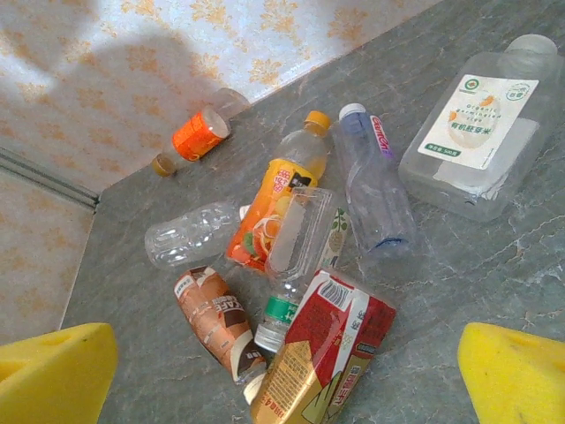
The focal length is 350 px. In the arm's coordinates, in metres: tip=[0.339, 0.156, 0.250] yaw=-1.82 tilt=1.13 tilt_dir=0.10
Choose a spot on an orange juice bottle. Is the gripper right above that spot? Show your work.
Orange juice bottle: pixel (297, 165)
Where the gripper would land: (469, 394)
Offset right in the picture ~ -0.108 m
Offset up in the picture ~ 0.227 m
Picture right, in the arm's axes = (cos(yaw), sin(yaw)) = (cos(-1.82), sin(-1.82)) = (-0.247, -0.969)
Picture up, in the arm's axes = (-sin(yaw), cos(yaw)) = (0.969, -0.247)
Move = offset right * picture right + offset up * picture up = -0.108 * (-0.247, -0.969) + 0.227 * (0.969, -0.247) = (0.247, 0.049) m
New position = tip + move = (0.339, 0.156) + (0.247, 0.049) = (0.586, 0.205) m
Length of the move = sqrt(0.247**2 + 0.049**2) = 0.252 m
Lined up (within 0.02 m)? 0.252 >= 0.02, so no
